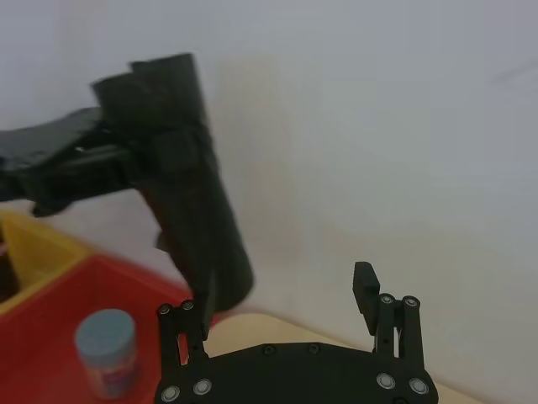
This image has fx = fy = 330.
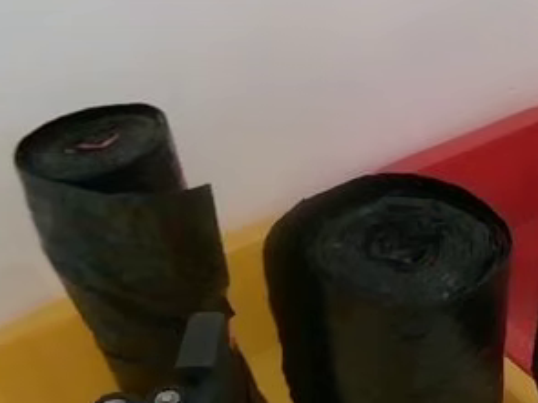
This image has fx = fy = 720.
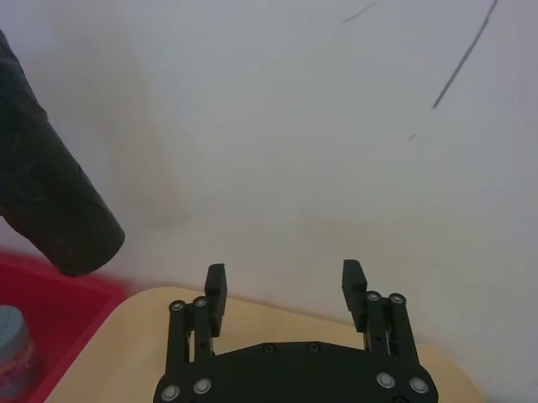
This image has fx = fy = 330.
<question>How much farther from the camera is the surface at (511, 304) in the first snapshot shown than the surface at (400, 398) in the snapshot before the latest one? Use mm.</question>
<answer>85 mm</answer>
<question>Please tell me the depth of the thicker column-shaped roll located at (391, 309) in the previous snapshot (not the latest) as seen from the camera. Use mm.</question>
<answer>142 mm</answer>
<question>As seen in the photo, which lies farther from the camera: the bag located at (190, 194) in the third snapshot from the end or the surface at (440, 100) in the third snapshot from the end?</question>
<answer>the surface at (440, 100) in the third snapshot from the end</answer>
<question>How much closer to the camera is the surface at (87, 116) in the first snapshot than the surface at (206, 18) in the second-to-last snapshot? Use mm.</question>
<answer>114 mm</answer>
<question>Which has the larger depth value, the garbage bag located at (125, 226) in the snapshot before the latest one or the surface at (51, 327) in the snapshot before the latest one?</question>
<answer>the surface at (51, 327) in the snapshot before the latest one</answer>
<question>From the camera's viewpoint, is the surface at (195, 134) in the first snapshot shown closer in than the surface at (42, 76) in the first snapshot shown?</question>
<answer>yes</answer>
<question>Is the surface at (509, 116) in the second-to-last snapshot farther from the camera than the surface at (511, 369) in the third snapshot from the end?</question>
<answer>yes</answer>
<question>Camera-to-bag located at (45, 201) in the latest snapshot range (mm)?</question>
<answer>167 mm</answer>
